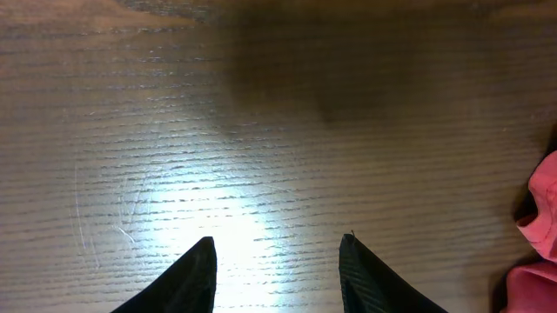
distance camera the table near column 262, row 105
[centimetres] Digits only. Answer: 13.4
How much distance separates the camera from pixel column 478, row 251 (centimetres)? Digits only. Answer: 16.9
Which of pixel column 471, row 229 and pixel column 71, row 15 is the camera farther from? Answer: pixel column 471, row 229
How far from the camera would you say pixel column 98, row 286 is (centimetres)? Digits only. Answer: 15.1
How far does pixel column 303, row 73 lie from the point of view of this shot (centimetres)? Digits only. Answer: 13.2
If I'm looking through this camera, how far away is pixel column 262, row 66 (centimetres)? Digits only. Answer: 12.9
Quick one: depth of pixel column 149, row 116 (centimetres)? Digits only. Answer: 13.0
How distant is the table near column 262, row 105 from pixel column 471, row 229 (centimetres)? Digits only. Answer: 14.2
